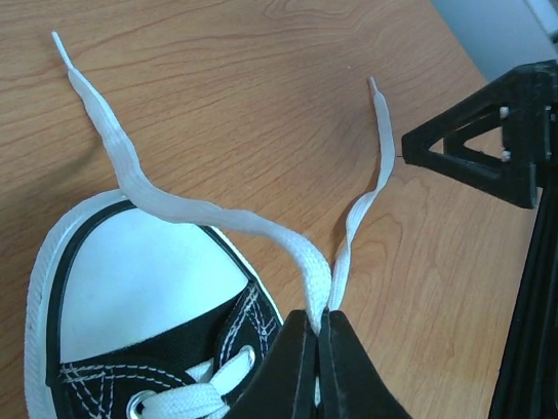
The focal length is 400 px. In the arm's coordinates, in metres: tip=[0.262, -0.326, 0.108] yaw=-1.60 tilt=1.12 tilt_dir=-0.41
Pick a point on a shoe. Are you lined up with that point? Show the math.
Shoe: pixel (153, 325)
Where the gripper would land if lowered straight down: (210, 366)
Gap right in the image ~ -0.021 m
Gap up in the image ~ 0.010 m
Image right, in the arm's axes = (cos(yaw), sin(yaw)) = (cos(-1.60), sin(-1.60)) = (-0.029, -1.000)
Image up, in the arm's axes = (-sin(yaw), cos(yaw)) = (1.000, -0.029)
Move = gap right * image right + gap up * image up = -0.021 * (-0.029, -1.000) + 0.010 * (1.000, -0.029) = (0.011, 0.021) m
Target = tip + move = (0.262, -0.326) + (0.011, 0.021) = (0.273, -0.305) m
Distance to move = sqrt(0.011**2 + 0.021**2) = 0.024 m
Lined up (within 0.02 m)? 0.024 >= 0.02, so no
